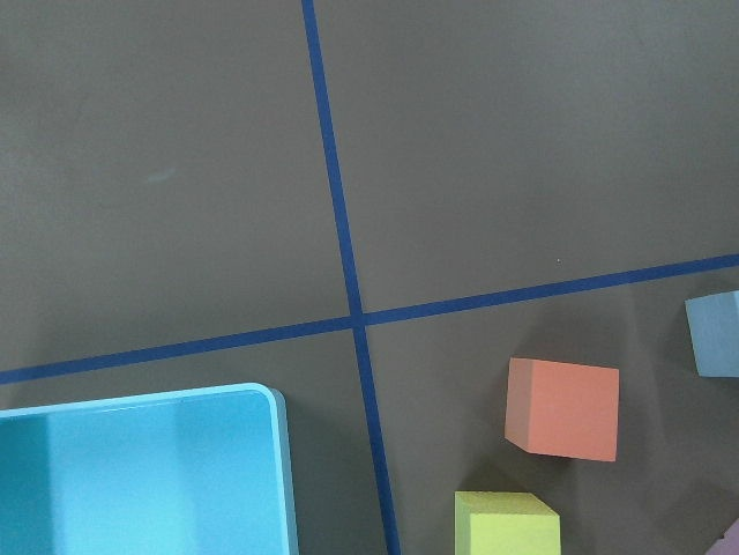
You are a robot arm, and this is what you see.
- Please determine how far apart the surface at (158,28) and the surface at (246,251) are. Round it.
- 0.21 m
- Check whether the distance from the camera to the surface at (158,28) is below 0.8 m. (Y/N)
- Y
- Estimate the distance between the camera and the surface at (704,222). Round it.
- 0.44 m
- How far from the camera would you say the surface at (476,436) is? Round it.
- 0.42 m
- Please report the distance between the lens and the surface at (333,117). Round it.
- 0.45 m
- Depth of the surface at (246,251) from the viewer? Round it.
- 0.43 m
